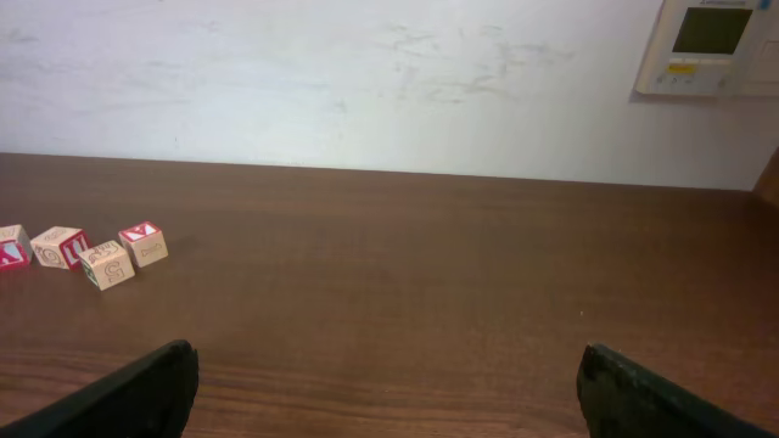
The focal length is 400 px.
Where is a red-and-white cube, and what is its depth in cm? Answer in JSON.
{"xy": [141, 239], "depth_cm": 38.5}
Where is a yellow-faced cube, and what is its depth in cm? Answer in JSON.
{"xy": [106, 263], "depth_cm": 35.6}
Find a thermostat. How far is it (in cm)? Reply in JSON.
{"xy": [712, 50], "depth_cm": 51.6}
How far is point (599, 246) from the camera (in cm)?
46.8
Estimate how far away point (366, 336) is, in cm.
32.7
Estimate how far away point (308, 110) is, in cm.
59.3
